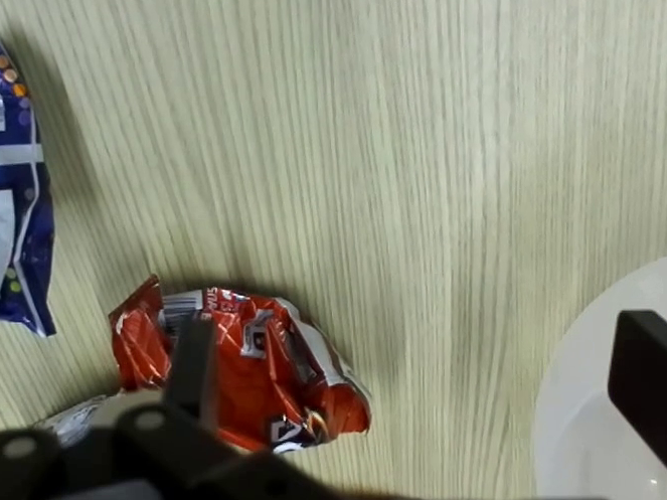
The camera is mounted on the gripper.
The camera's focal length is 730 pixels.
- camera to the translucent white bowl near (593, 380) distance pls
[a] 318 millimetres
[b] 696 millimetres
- a
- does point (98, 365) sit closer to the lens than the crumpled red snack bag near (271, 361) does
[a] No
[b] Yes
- a
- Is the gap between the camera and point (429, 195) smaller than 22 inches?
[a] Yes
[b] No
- a
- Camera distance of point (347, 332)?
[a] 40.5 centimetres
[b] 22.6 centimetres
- a
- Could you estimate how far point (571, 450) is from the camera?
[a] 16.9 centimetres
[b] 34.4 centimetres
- b
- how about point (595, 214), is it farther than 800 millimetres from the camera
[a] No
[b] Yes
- a
